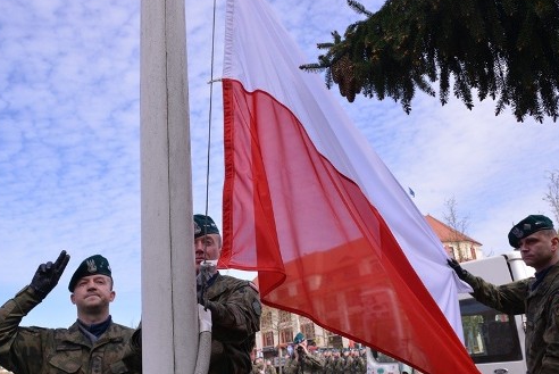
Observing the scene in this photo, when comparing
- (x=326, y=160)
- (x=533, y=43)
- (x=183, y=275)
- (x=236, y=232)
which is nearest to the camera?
(x=183, y=275)

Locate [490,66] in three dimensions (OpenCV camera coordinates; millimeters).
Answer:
(1628, -929, 4657)

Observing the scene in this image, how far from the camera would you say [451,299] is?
3966 mm

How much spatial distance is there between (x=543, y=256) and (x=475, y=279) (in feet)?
1.54

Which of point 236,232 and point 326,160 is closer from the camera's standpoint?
point 236,232

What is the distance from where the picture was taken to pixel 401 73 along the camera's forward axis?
15.7ft

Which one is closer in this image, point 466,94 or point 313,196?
point 313,196

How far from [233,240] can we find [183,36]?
927 millimetres

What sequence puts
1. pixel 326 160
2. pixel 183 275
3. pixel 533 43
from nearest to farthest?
pixel 183 275, pixel 326 160, pixel 533 43

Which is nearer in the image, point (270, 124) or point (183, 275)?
point (183, 275)

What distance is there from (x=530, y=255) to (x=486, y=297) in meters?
0.47

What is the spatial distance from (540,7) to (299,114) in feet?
5.81

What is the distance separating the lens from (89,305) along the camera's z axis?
358 centimetres

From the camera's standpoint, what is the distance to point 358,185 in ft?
11.4

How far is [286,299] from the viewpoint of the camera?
285 cm

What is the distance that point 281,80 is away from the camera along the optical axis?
3.36 m

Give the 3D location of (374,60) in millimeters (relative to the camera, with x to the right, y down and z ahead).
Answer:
(726, -964, 4614)

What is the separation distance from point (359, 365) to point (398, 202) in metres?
19.1

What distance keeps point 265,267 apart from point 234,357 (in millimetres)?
940

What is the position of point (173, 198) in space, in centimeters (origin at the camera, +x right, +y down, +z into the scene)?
(-37, 4, 208)

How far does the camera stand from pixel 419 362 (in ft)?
10.3

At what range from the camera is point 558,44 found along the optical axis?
411 cm

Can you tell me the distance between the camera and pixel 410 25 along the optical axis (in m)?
4.34
